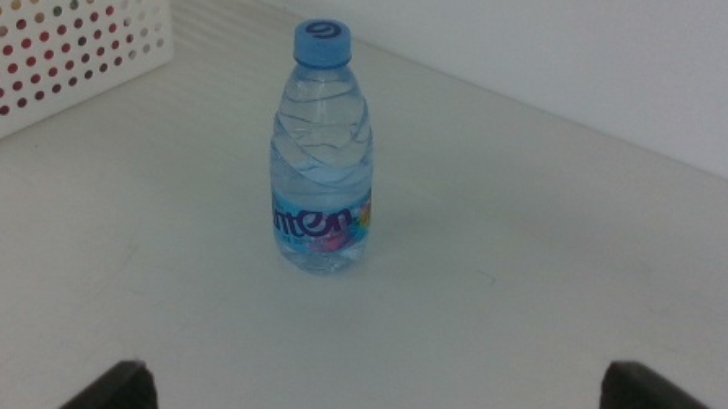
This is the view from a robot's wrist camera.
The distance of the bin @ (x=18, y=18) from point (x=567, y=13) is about 430mm.
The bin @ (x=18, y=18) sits 549mm from the camera.
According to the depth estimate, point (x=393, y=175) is 588mm from the camera.
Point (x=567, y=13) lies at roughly 613mm from the camera.
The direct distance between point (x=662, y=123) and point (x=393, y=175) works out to 225mm.
